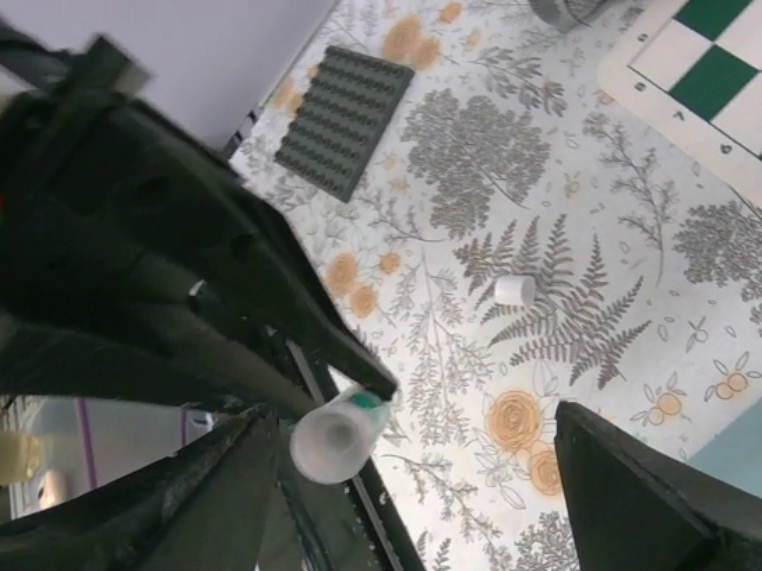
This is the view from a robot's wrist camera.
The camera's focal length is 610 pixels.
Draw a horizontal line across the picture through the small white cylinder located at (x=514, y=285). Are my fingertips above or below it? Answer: below
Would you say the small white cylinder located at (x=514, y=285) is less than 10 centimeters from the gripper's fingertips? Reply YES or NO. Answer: NO
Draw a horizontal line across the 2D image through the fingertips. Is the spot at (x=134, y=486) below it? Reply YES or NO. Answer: YES
